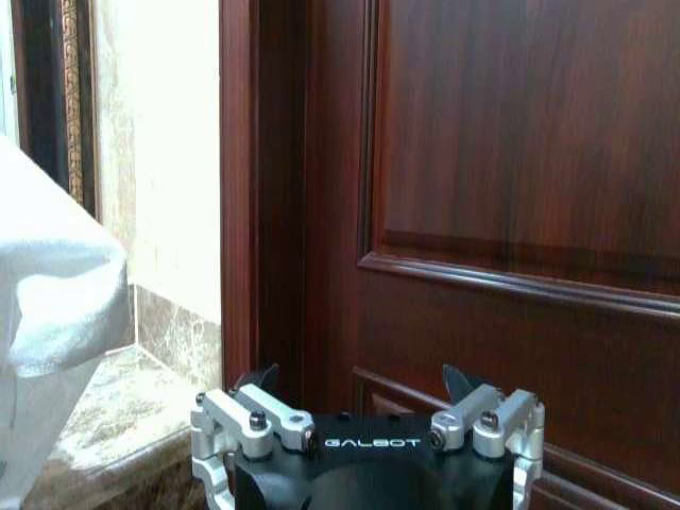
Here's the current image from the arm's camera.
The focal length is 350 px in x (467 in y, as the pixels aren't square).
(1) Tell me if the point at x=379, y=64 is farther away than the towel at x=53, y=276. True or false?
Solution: True.
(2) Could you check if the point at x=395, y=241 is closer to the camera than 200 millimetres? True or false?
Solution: False.
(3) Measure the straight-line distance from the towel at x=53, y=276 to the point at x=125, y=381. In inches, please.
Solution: 14.5 inches.
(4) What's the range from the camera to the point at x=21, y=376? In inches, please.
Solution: 12.8 inches.
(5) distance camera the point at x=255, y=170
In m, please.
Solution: 0.508 metres.
